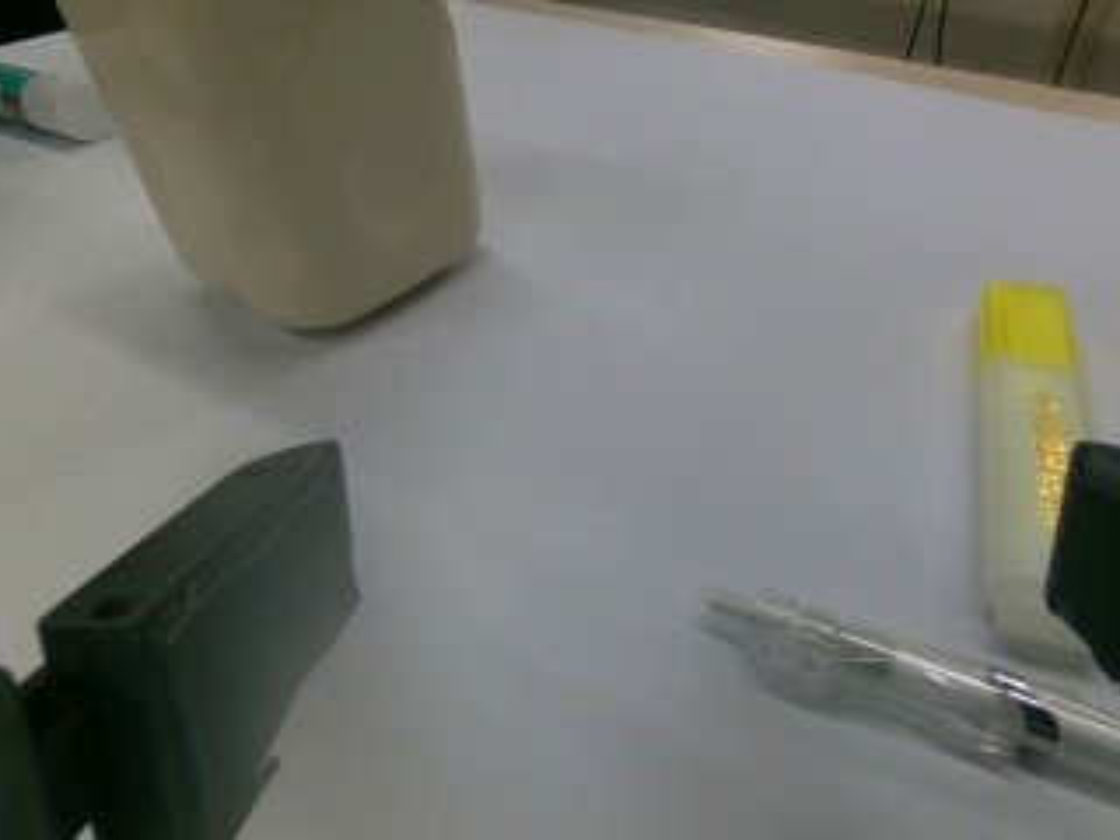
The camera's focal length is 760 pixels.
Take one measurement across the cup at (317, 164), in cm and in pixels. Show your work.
Physical size ≈ 9.4 cm
Endpoints: (134, 164), (474, 164)
Size in pixels = 474 − 134 = 340 px
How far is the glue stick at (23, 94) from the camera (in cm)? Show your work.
Physical size ≈ 2.5 cm
Endpoints: (16, 124), (30, 70)
Size in pixels = √((30 − 16)² + (124 − 70)²) = 56 px
Distance from the camera = focal length × physical size / size in pixels = 760 × 2.5 / 56 = 33.9 cm
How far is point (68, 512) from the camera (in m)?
0.180
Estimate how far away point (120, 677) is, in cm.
5.5
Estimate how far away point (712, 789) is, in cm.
13.0
